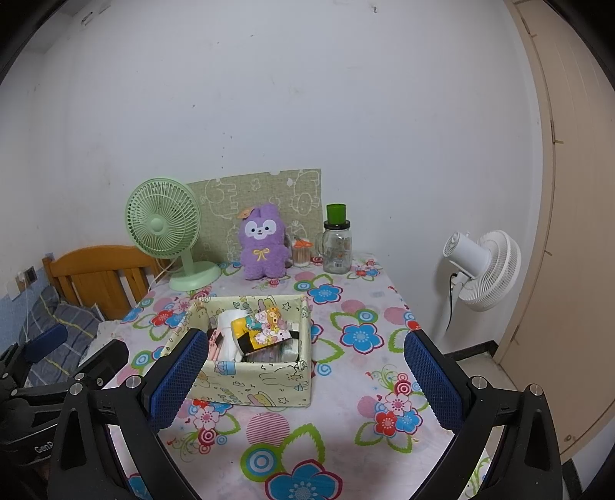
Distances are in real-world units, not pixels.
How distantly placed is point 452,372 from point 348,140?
2.333 feet

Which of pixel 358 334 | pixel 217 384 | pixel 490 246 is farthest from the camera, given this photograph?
pixel 490 246

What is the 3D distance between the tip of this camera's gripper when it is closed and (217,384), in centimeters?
21.4

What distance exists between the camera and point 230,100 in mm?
573

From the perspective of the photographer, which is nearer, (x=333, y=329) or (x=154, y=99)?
(x=333, y=329)

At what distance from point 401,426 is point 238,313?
28.6 centimetres

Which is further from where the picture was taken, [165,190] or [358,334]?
[165,190]

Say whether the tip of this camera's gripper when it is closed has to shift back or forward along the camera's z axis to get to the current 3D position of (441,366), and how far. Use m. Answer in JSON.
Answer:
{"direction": "back", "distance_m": 0.054}

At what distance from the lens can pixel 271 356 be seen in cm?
30.8

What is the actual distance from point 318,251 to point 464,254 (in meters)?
0.48

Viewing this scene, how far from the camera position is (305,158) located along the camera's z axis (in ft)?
2.18

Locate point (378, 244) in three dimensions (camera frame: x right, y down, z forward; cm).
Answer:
(24.9, -6.4, 77.9)

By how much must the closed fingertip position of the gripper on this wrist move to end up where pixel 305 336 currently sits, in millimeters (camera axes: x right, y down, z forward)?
(-2, 56, 163)

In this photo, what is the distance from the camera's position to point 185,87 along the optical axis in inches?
20.97

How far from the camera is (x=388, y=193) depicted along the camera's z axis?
0.71 metres

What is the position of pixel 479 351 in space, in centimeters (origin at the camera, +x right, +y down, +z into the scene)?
(105.9, 53.7, 108.4)

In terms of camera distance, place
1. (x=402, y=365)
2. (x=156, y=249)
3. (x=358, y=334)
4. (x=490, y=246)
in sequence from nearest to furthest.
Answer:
(x=402, y=365), (x=358, y=334), (x=156, y=249), (x=490, y=246)

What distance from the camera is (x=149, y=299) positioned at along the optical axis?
57.4 centimetres

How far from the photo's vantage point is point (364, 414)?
268 millimetres

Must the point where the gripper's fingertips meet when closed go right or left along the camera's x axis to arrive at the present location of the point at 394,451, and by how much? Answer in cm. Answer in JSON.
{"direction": "right", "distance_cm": 10.9}

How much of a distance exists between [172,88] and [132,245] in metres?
0.59

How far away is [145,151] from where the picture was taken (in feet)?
2.00

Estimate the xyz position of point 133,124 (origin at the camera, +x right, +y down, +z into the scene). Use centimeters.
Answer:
(-60.5, -49.0, 55.8)

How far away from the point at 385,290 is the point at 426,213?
14.70 inches

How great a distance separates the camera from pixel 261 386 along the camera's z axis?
10.38 inches

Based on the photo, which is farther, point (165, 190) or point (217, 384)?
point (165, 190)

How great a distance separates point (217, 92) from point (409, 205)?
2.382 ft
